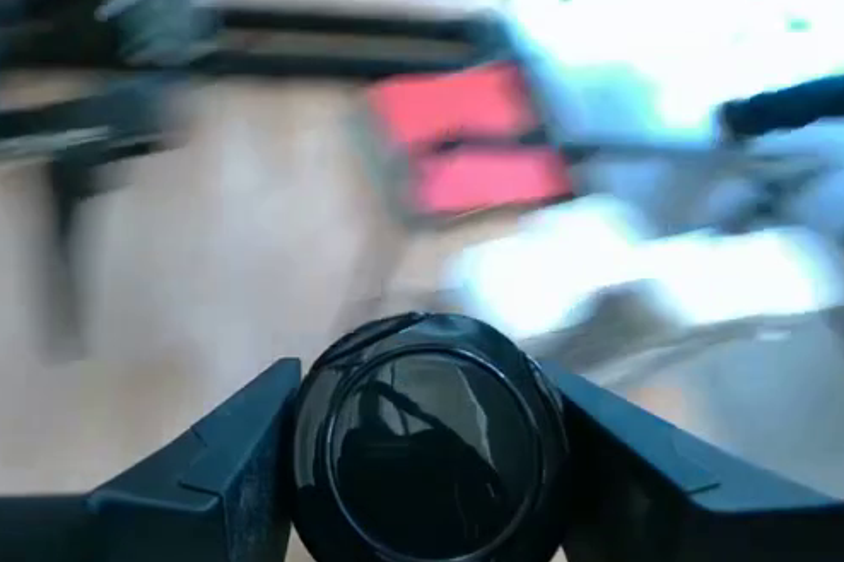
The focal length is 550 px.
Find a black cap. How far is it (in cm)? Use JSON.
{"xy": [426, 448], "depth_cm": 7.8}
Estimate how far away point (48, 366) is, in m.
0.31
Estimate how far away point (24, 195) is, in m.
0.35
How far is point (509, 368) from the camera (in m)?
0.08
